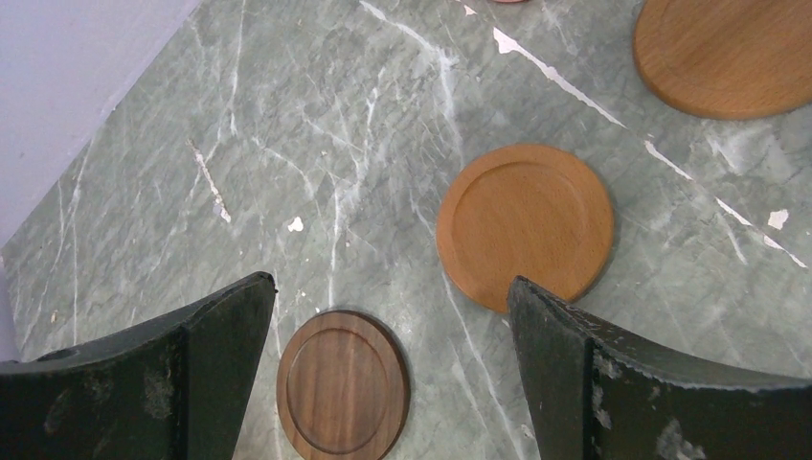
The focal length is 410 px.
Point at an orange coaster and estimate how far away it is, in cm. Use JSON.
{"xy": [526, 219], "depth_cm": 21.4}
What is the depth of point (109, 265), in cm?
36.9
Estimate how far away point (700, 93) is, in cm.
19.0
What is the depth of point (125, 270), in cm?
35.7
